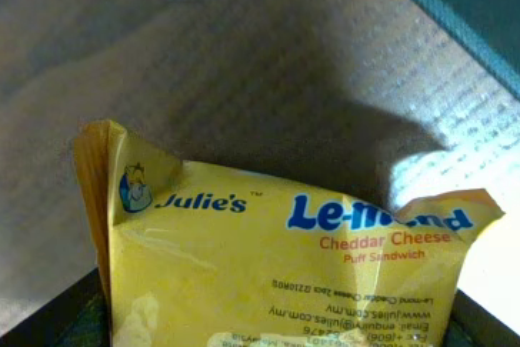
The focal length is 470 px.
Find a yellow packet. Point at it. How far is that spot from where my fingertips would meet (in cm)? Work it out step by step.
Where the fingertips would meet: at (258, 286), depth ≈ 9.5 cm
Yellow packet: at (270, 280), depth ≈ 7.2 cm
Forward = object depth - fingertip depth = 7.2 - 9.5 = -2.3 cm
Right of the fingertips ≈ 0.2 cm
Down from the fingertips ≈ -0.9 cm
Straight-line distance = √(forward² + right² + down²) = √((-2.3)² + 0.2² + (-0.9)²) = 2.5 cm
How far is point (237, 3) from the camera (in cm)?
9.0
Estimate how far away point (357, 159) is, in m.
0.095
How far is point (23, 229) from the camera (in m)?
0.102
